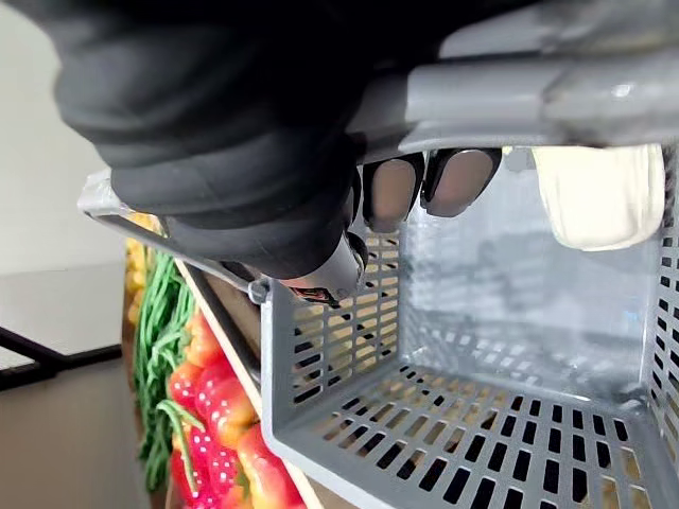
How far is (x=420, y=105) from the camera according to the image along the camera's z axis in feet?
0.226

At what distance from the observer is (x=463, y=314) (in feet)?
1.180

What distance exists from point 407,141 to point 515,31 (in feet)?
0.089

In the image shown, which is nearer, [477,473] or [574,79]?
[574,79]

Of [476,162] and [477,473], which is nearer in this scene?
[476,162]

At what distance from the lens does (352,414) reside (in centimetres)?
29.9

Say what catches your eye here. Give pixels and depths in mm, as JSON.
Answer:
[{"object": "basket handle", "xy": [530, 101], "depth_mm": 63}]

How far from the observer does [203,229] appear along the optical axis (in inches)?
2.80

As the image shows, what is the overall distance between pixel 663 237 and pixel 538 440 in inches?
7.17

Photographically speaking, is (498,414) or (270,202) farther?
(498,414)

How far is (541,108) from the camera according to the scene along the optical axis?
0.207ft

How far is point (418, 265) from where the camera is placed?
390mm

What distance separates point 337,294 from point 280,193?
0.054 m

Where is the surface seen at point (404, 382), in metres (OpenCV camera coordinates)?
(0.081, 0.128, 0.352)

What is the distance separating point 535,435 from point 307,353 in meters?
0.193

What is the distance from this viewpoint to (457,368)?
0.356 metres

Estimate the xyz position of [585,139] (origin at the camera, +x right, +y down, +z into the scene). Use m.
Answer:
(0.051, -0.026, 0.064)

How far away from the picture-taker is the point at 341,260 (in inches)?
3.60
